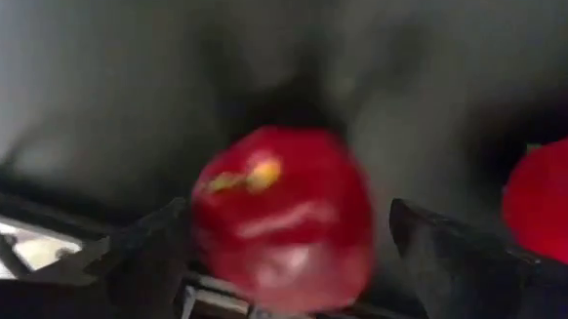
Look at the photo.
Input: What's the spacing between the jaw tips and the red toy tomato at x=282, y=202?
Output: 0.005 meters
